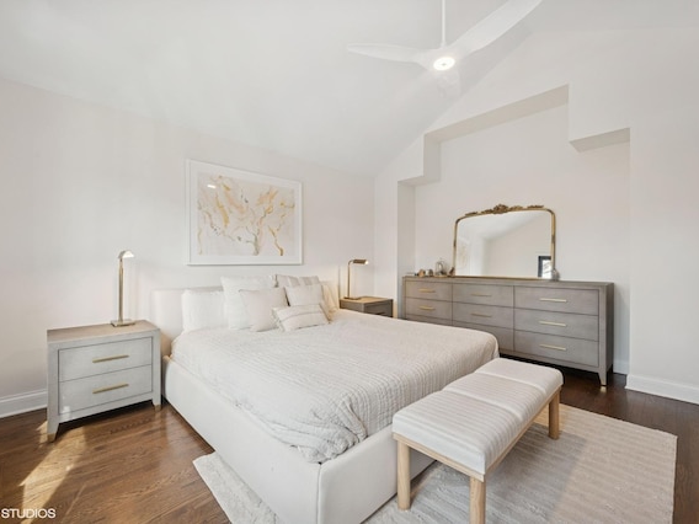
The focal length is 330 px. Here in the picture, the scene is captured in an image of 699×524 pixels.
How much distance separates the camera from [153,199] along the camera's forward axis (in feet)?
9.50

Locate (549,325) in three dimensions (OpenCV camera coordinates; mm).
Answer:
(1964, 623, 3251)

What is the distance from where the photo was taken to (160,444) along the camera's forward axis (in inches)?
79.1

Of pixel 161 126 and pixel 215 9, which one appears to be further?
pixel 161 126

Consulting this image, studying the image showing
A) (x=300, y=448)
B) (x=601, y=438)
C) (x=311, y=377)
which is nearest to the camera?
(x=300, y=448)

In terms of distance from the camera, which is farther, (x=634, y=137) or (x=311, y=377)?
(x=634, y=137)

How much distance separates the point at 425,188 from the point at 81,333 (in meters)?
4.19

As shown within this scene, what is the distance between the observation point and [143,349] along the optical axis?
2413 millimetres

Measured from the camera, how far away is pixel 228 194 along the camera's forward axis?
3.34m

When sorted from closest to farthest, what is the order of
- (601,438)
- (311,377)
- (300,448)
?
1. (300,448)
2. (311,377)
3. (601,438)

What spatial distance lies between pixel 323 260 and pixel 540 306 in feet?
8.19

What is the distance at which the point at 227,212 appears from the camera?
10.9 feet

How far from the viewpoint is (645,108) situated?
110 inches

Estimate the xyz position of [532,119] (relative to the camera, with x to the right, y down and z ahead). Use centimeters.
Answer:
(210, -163, 379)

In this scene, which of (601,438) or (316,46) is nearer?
(601,438)

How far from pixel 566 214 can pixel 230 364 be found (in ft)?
12.0

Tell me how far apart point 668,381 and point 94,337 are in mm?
4380

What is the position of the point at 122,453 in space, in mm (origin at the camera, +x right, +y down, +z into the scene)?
(-1323, 1113, 1912)

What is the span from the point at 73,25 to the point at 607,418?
4464mm

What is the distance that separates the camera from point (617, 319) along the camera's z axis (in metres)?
3.30

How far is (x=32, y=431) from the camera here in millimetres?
2129

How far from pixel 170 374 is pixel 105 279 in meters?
0.97

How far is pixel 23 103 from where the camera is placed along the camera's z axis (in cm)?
236
